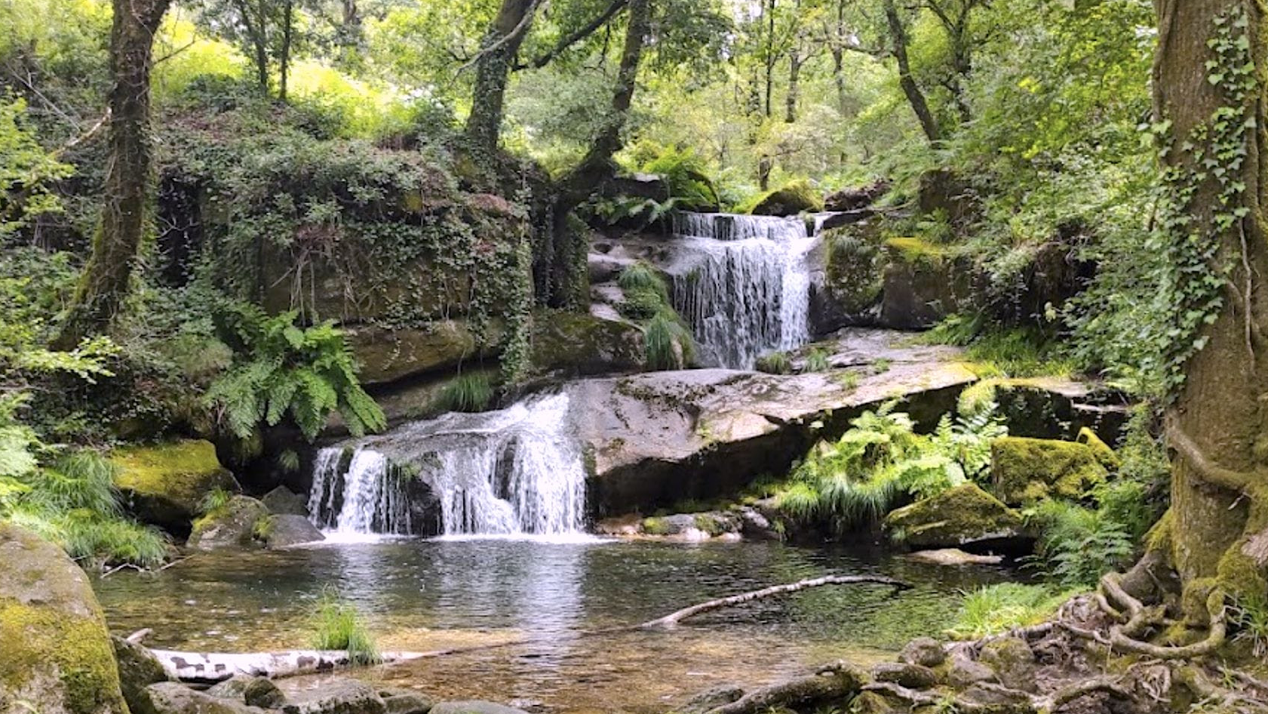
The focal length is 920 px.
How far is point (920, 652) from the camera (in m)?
5.270
